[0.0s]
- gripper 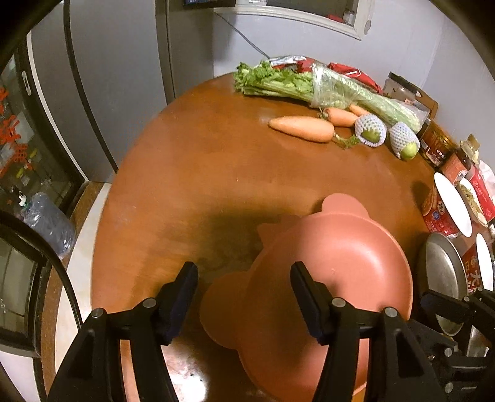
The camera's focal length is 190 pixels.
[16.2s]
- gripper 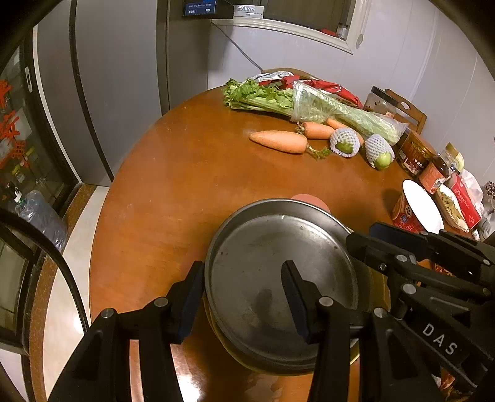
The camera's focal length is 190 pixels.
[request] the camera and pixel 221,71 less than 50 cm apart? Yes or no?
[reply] No.
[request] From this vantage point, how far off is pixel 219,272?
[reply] 13.3 cm.
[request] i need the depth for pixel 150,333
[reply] 5.6 cm.
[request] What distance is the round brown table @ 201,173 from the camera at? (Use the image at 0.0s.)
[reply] 19.2 cm.
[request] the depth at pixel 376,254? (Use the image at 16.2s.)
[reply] 9.4 cm.
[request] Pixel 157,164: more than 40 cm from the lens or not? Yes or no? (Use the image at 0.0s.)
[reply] No.
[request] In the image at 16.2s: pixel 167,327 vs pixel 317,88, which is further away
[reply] Pixel 317,88.
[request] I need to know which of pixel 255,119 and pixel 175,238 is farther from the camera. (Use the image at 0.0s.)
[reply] Pixel 255,119.
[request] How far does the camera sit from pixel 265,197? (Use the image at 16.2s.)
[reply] 22.5 cm.
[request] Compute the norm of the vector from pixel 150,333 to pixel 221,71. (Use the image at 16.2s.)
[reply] 140.1 cm.
